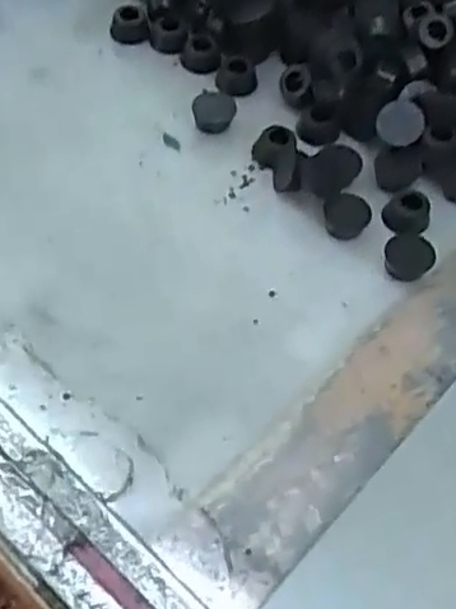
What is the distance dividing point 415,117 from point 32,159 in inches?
8.43

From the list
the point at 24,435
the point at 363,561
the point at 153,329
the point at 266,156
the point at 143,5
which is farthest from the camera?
the point at 143,5

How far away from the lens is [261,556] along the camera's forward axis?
1.067ft

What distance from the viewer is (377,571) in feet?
1.017

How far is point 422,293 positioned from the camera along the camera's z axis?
0.402 metres

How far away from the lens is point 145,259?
407 mm

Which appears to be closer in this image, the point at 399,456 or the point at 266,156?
the point at 399,456

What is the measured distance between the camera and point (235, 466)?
0.344 metres

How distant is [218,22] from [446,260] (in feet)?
0.659

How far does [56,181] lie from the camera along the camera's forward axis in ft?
1.436

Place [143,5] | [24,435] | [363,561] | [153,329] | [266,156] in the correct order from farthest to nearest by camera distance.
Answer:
[143,5] → [266,156] → [153,329] → [24,435] → [363,561]

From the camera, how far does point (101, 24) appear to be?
0.493 meters

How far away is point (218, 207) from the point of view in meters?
0.425

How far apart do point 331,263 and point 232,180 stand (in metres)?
0.076

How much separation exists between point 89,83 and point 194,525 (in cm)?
27.6

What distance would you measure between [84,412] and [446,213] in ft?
0.730

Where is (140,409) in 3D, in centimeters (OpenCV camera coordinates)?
(-4.0, 4.9, 35.5)

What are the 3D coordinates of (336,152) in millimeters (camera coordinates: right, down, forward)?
(59, -82, 430)

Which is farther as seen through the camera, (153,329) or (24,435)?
(153,329)

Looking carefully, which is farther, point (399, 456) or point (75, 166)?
point (75, 166)

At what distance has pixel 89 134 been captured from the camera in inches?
17.89

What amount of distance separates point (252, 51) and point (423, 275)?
0.580 ft

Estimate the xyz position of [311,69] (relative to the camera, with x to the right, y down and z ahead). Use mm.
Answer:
(48, -137, 464)
